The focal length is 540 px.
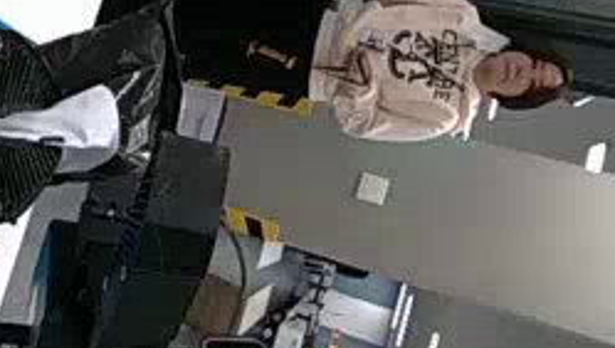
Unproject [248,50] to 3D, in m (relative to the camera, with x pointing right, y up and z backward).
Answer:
(-0.187, 0.388, -1.644)

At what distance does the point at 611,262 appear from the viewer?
2.318m

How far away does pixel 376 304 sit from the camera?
785.5cm

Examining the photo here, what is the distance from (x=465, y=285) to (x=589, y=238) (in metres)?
0.513

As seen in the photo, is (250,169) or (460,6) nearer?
(460,6)

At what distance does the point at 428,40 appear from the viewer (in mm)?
1594

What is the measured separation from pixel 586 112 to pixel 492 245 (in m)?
2.677

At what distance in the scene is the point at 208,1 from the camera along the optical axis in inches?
65.57

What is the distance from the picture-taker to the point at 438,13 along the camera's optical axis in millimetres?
1605

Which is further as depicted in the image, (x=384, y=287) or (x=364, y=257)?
(x=384, y=287)

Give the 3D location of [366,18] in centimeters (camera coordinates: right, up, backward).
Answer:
(17.3, 46.4, -159.3)

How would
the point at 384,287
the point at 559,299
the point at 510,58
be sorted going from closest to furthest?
the point at 510,58, the point at 559,299, the point at 384,287

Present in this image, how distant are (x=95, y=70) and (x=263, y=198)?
2345mm

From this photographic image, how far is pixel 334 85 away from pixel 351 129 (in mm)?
149

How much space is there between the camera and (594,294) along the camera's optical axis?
2314 mm

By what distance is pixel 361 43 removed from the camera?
158.2 cm

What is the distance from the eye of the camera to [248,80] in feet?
5.627
